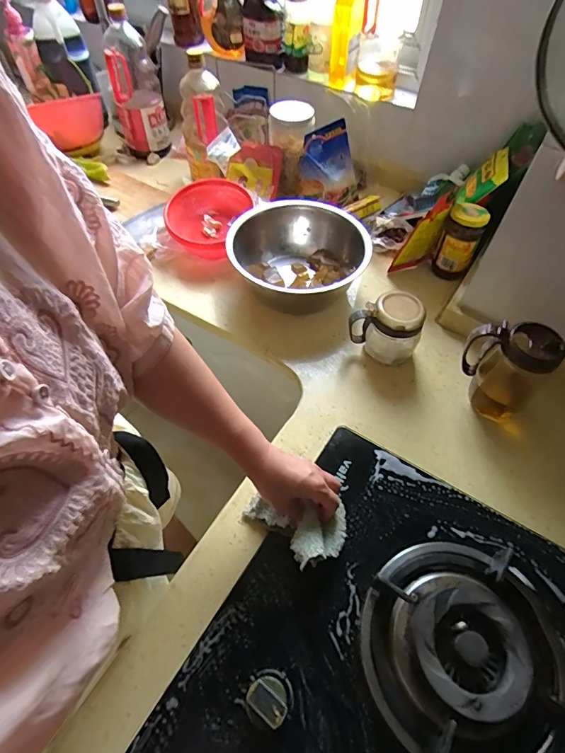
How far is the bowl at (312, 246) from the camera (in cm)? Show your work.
Opposite edges: (225, 250), (372, 250)
Real span ≈ 27.6 cm
Apparent span = 372 - 225 = 147 px
Focal length ≈ 410 px
Distance = focal length * real span / apparent span = 410 * 27.6 / 147 = 77.0 cm
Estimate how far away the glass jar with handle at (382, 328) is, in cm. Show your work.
Opposite edges: (348, 324), (424, 324)
Real span ≈ 12.5 cm
Apparent span = 424 - 348 = 76 px
Distance = focal length * real span / apparent span = 410 * 12.5 / 76 = 67.4 cm
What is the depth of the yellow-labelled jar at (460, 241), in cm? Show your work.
Opposite edges: (475, 204), (442, 279)
Real span ≈ 15.3 cm
Apparent span = sqrt((475 - 442)^2 + (279 - 204)^2) = 82 px
Distance = focal length * real span / apparent span = 410 * 15.3 / 82 = 76.5 cm
